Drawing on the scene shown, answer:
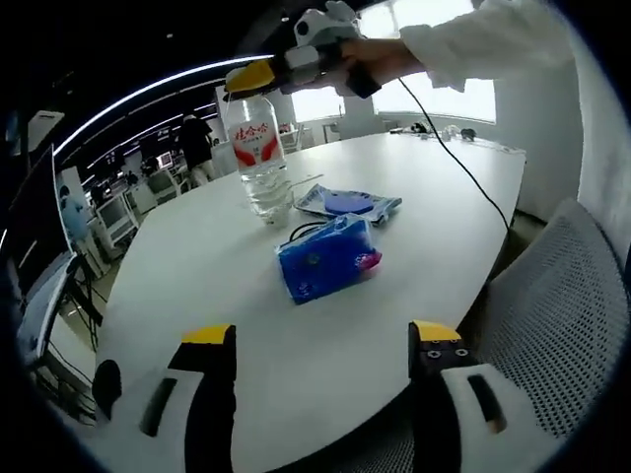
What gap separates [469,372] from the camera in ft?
0.164

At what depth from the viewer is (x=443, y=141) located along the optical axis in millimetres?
1070

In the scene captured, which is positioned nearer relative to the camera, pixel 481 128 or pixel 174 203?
pixel 174 203

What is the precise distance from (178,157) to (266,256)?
3641mm

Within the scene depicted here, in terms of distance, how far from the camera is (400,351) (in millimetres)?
171

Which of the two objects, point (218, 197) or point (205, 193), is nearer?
point (218, 197)

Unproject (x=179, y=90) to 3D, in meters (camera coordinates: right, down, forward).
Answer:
(-3.548, -3.601, 3.321)

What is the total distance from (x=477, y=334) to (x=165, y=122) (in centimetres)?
652.4

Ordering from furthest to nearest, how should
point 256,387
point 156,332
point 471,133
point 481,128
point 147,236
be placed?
point 481,128
point 471,133
point 147,236
point 156,332
point 256,387

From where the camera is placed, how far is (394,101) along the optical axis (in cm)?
228.3

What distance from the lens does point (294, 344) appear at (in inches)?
7.85

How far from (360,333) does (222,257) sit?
0.941 feet

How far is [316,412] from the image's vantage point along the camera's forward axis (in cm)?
13.2

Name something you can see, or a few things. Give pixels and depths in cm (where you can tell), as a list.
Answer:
- white oval table [197,256]: 37.9 cm
- grey mesh chair [552,315]
- white sleeve [483,39]
- red-and-white label [258,153]
- black cable [460,165]

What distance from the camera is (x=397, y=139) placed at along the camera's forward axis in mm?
1186

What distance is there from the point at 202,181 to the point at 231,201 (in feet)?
7.663

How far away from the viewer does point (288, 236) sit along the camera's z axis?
0.388m

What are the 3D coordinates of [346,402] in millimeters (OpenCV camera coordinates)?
(22, 148, 137)
